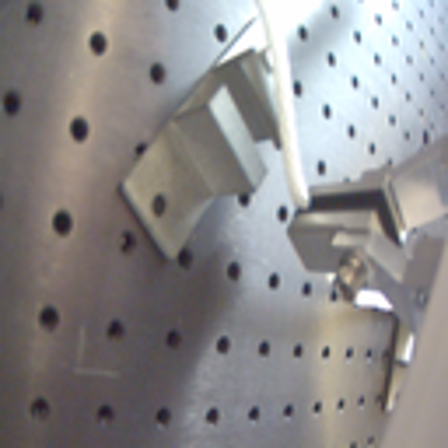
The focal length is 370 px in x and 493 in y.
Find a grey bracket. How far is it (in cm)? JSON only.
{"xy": [208, 152], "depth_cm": 13.1}
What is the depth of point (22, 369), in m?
0.106
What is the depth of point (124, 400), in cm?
12.9
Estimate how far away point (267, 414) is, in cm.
17.4
